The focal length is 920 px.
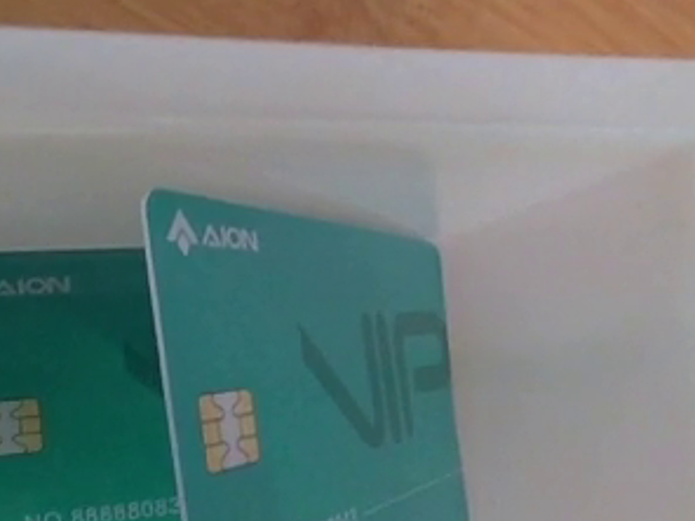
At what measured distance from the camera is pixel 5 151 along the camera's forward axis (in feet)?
0.298

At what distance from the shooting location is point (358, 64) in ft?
0.336

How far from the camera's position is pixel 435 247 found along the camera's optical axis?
0.170m

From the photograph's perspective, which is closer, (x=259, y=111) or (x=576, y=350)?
(x=259, y=111)

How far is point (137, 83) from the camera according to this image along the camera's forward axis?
9.2 centimetres

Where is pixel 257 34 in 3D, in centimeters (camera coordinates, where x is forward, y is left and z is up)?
(18.4, 1.8, 4.4)

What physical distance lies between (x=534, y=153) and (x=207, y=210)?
0.041m

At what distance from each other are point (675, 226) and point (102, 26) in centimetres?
10.8

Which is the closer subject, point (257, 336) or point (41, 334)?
point (257, 336)

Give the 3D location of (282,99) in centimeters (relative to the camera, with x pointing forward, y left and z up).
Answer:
(9.8, 0.7, 1.7)

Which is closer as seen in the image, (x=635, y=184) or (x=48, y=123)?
(x=48, y=123)

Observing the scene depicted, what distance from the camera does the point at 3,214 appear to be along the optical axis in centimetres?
11.7

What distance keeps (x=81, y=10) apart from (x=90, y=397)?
75 millimetres

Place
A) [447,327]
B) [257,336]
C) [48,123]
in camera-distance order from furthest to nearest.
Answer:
[447,327], [257,336], [48,123]

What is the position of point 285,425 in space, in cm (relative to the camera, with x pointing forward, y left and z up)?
(11.1, 0.8, -2.0)

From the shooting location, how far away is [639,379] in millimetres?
127

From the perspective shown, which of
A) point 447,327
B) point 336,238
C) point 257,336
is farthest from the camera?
point 447,327

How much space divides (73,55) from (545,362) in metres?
0.088

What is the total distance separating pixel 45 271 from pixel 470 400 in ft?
0.253

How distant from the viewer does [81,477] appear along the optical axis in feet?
0.454

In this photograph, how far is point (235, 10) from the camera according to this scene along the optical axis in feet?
0.601

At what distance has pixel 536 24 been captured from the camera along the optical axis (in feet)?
0.690

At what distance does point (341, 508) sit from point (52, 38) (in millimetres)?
69
